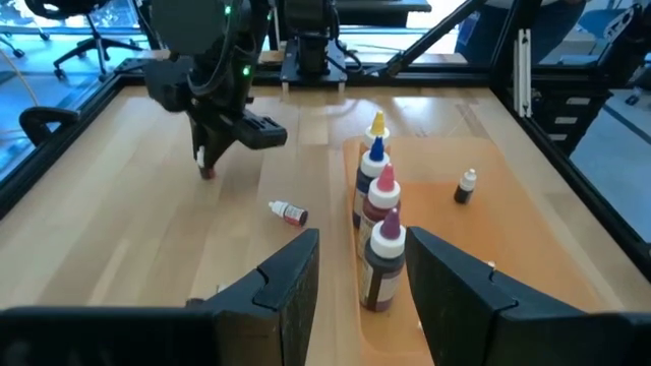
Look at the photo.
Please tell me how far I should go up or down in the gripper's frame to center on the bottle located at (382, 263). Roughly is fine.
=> 9 centimetres down
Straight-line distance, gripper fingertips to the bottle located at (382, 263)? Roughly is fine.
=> 16 centimetres
